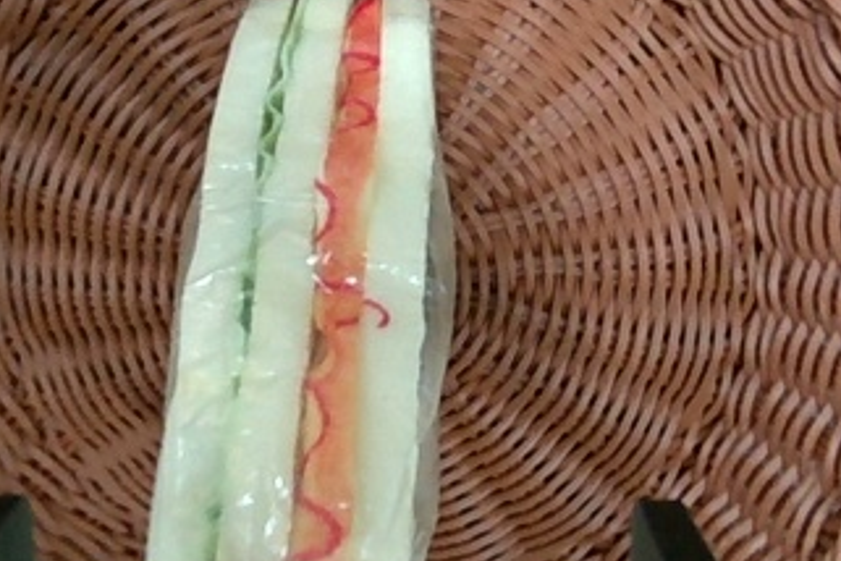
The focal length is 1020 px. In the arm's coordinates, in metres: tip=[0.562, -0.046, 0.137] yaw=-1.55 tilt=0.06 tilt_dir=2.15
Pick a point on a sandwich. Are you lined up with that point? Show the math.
Sandwich: pixel (315, 310)
Where the gripper would land: (356, 445)
Error right in the image ≈ -0.010 m
Error up in the image ≈ 0.020 m
Image right, in the arm's axes = (cos(yaw), sin(yaw)) = (cos(-1.55), sin(-1.55)) = (0.021, -1.000)
Image up, in the arm's axes = (-sin(yaw), cos(yaw)) = (1.000, 0.021)
Move = error right · image right + error up · image up = -0.010 · (0.021, -1.000) + 0.020 · (1.000, 0.021) = (0.020, 0.010) m
Goal = tip + move = (0.562, -0.046) + (0.020, 0.010) = (0.582, -0.036) m
Length of the move = √(0.020² + 0.010²) = 0.022 m
Lined up (within 0.02 m)? 0.022 ≥ 0.02, so no
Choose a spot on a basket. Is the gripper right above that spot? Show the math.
Basket: pixel (698, 74)
Where the gripper would land: (356, 445)
Error right in the image ≈ 0.082 m
Error up in the image ≈ 0.060 m
Image right, in the arm's axes = (cos(yaw), sin(yaw)) = (cos(-1.55), sin(-1.55)) = (0.021, -1.000)
Image up, in the arm's axes = (-sin(yaw), cos(yaw)) = (1.000, 0.021)
Move = error right · image right + error up · image up = 0.082 · (0.021, -1.000) + 0.060 · (1.000, 0.021) = (0.062, -0.081) m
Goal = tip + move = (0.562, -0.046) + (0.062, -0.081) = (0.624, -0.127) m
Length of the move = √(0.062² + (-0.081)²) = 0.102 m
Lined up (within 0.02 m)? 0.102 ≥ 0.02, so no
